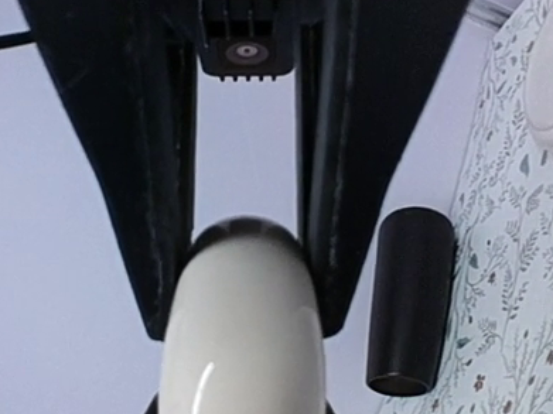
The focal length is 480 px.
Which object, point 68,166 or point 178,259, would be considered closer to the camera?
point 178,259

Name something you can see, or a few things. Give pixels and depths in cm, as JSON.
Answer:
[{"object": "case", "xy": [243, 365], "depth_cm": 5.7}]

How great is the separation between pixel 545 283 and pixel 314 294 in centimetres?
34.1

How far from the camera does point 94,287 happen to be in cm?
61.7

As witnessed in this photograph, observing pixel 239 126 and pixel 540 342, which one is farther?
pixel 239 126

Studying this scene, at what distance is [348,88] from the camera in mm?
59

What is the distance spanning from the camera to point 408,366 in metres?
0.46

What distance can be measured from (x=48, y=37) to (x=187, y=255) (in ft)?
0.13

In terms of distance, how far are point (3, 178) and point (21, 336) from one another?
0.23 metres

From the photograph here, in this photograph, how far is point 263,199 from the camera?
642 mm

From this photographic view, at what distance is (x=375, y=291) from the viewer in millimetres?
542

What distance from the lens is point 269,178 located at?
2.123 ft

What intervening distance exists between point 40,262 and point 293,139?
1.297 feet

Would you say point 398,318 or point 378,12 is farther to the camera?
point 398,318

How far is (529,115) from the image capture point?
1.345 ft

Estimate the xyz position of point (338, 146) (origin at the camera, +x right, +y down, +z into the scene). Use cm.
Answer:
(0.8, -0.8, 6.3)

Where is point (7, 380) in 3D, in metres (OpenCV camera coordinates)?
(-0.377, 0.258, 0.588)

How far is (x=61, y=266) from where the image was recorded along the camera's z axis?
0.62 m
